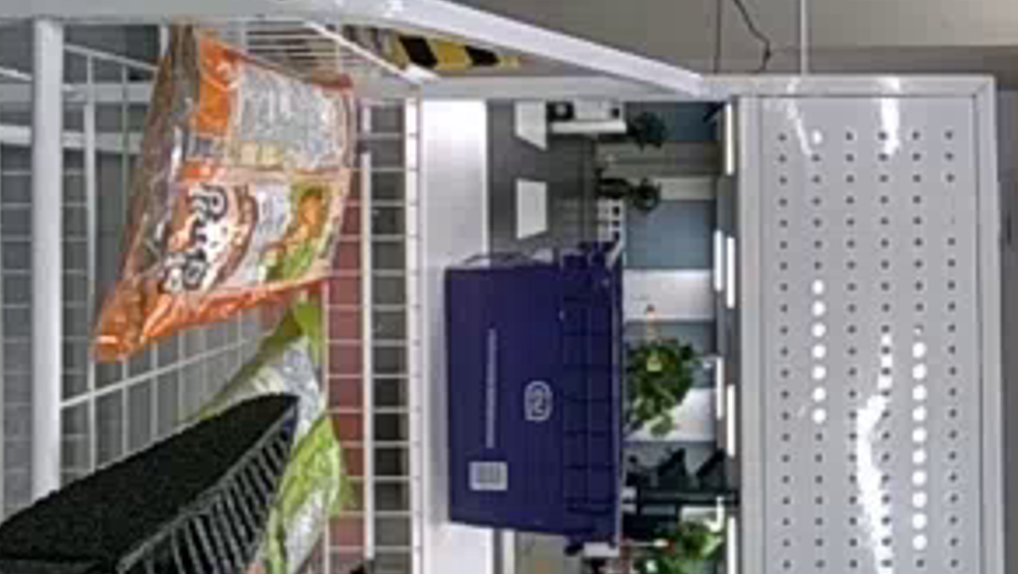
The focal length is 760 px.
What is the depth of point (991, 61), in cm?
239.8
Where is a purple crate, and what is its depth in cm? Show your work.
Position in the image: (529, 309)
Endpoints: (533, 260), (533, 530)
Size in pixels = 530 - 260 = 270 px
Real size ≈ 50.9 cm
Distance = focal length * real size / size in pixels = 760 * 50.9 / 270 = 143.3 cm
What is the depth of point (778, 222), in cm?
56.2
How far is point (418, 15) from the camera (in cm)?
33.0
